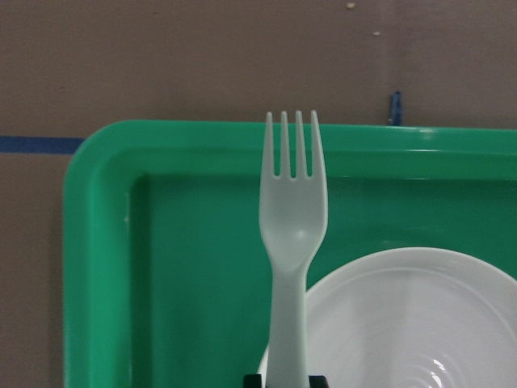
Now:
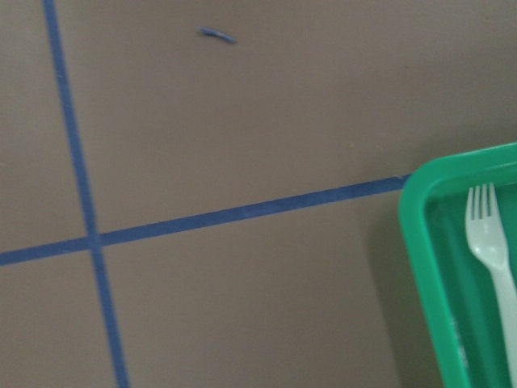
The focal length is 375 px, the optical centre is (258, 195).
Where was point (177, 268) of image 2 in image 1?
out of view
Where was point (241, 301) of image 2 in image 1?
out of view
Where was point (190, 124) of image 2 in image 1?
out of view
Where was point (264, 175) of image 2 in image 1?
out of view
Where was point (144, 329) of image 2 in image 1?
out of view
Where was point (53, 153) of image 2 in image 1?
out of view
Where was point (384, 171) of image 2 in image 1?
[55, 128]
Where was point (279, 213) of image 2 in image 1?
out of view
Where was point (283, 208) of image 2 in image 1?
out of view
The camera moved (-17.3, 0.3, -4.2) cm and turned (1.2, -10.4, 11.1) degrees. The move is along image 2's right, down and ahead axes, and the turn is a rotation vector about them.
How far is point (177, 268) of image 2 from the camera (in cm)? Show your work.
Match in image 1: out of view, so can't triangulate
Depth by eye ≈ 28.7 cm
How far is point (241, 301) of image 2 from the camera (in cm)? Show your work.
Match in image 1: out of view, so can't triangulate
Depth by eye ≈ 28.1 cm
